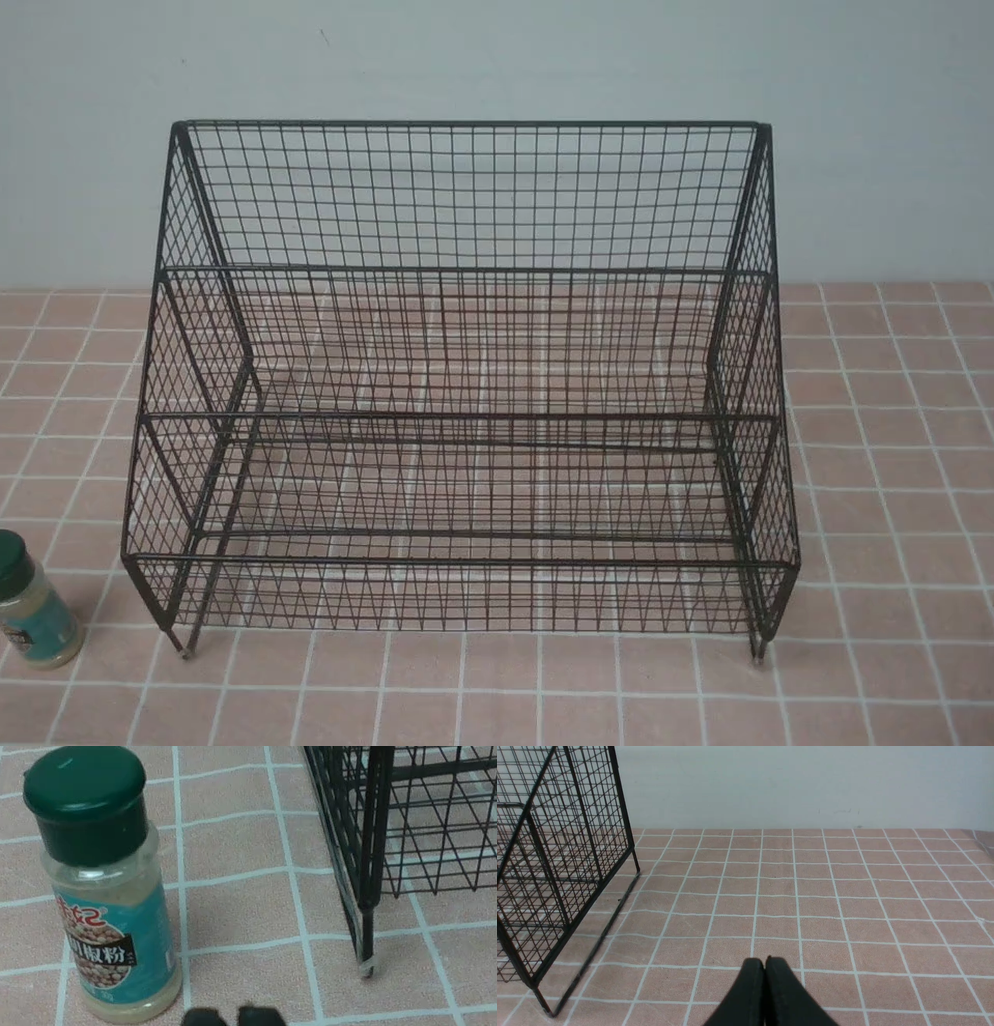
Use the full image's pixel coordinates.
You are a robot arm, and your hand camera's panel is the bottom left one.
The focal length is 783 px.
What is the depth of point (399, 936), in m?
0.306
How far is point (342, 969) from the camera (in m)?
0.296
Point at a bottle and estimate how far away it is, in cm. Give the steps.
Location: (108, 887)
Edge pixels: (55, 898), (159, 867)
Apparent size = sqrt((159 - 55)^2 + (898 - 867)^2) = 109 px
Real size ≈ 3.4 cm
Distance = focal length * real size / apparent size = 783 * 3.4 / 109 = 24.4 cm
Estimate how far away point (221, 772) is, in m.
0.394
